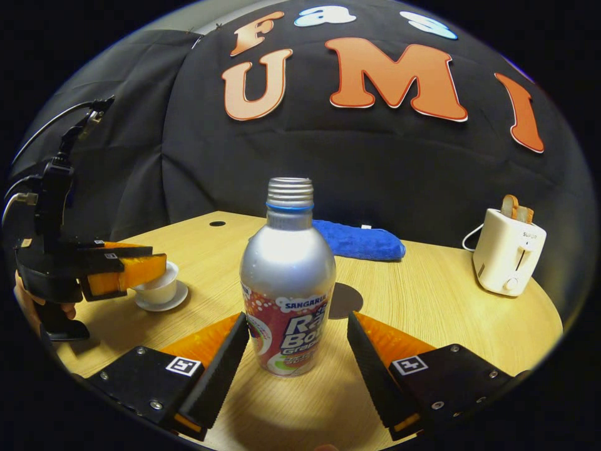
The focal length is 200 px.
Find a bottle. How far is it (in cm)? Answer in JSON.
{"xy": [287, 274], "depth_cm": 9.1}
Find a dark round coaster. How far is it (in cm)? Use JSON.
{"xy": [348, 299], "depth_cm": 25.3}
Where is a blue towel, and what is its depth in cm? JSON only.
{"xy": [354, 242], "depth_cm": 38.9}
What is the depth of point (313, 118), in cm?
42.0
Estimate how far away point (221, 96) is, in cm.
50.1
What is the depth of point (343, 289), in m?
0.278
